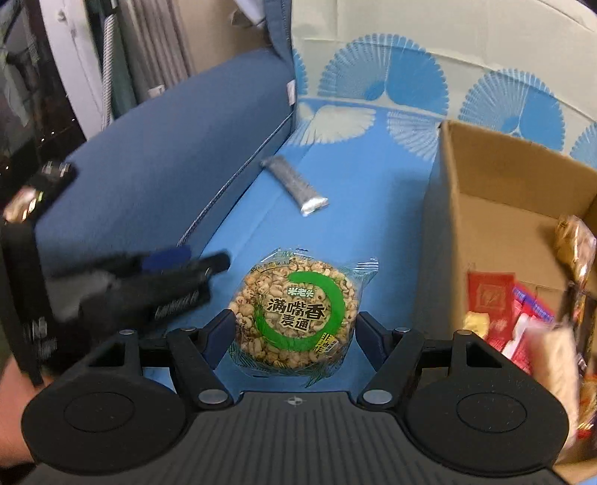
(1) Farther one, the point at (235, 50) or the point at (422, 309)?
[a] the point at (422, 309) [b] the point at (235, 50)
Solution: [b] the point at (235, 50)
(2) For this image, is the point at (103, 243) less than 50 centimeters away from the camera?
[a] No [b] Yes
Solution: [b] Yes
(3) Quick one: depth of the point at (128, 309)?
[a] 3.9 centimeters [b] 12.5 centimeters [c] 8.5 centimeters [d] 5.8 centimeters
Solution: [b] 12.5 centimeters
(4) Where along the depth axis is the point at (466, 190), counting from the camera?
[a] 12.4 centimeters [b] 32.0 centimeters [c] 51.3 centimeters [d] 19.9 centimeters
Solution: [b] 32.0 centimeters
(5) Tell me if the point at (405, 375) is beyond 20 centimeters from the camera.
[a] No [b] Yes
Solution: [a] No
